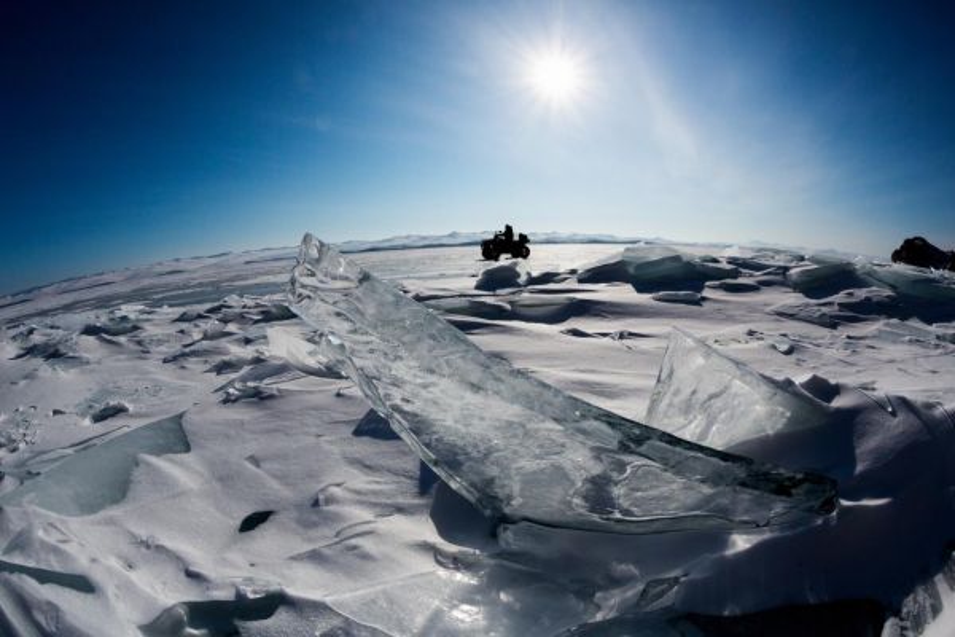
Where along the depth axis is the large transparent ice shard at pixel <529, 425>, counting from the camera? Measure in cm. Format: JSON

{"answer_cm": 98}

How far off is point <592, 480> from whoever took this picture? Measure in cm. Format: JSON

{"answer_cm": 86}

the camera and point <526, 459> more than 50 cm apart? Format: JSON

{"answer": true}

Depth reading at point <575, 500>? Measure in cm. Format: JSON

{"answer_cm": 83}

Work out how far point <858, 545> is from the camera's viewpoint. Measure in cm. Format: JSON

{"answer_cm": 76}

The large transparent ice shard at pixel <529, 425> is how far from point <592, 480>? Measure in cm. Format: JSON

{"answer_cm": 16}

